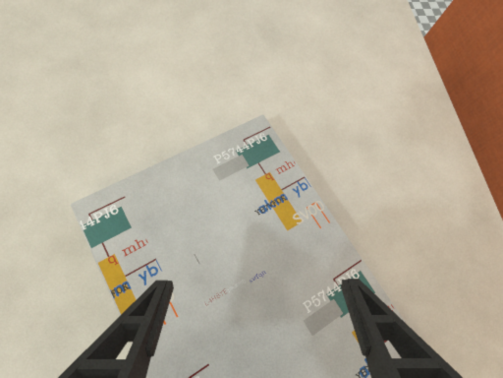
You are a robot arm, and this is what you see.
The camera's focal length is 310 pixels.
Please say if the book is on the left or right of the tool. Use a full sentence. To bring the tool in line with the book, nudge it left.
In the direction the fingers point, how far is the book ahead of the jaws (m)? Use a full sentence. The fingertips would come level with the book after a forward move of 0.056 m.
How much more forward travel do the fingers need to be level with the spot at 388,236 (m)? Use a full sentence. The along-axis distance from the fingertips to the spot at 388,236 works out to 0.100 m.
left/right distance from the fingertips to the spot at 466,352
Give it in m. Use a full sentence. I need to move sideways to line up with the spot at 466,352, and the move is 0.140 m right.
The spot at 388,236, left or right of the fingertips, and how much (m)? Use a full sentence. The lateral offset of the spot at 388,236 from the gripper fingertips is 0.098 m right.
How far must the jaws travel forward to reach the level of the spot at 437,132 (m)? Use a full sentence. The fingertips would come level with the spot at 437,132 after a forward move of 0.174 m.
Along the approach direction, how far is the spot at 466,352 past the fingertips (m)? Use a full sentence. Ignoring sideways offset, the spot at 466,352 is ahead of the fingertips along the approach axis by 0.045 m.
